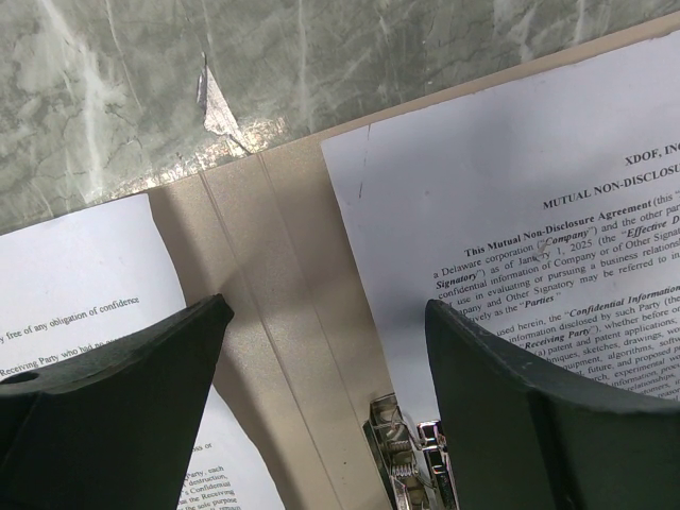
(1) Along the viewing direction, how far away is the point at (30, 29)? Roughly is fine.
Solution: 5 in
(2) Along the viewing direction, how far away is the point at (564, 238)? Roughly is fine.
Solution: 6 in
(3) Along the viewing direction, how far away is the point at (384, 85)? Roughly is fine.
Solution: 5 in
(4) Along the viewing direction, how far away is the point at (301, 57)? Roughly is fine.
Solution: 5 in
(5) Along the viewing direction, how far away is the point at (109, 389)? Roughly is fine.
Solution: 3 in
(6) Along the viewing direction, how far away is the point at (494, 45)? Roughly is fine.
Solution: 5 in
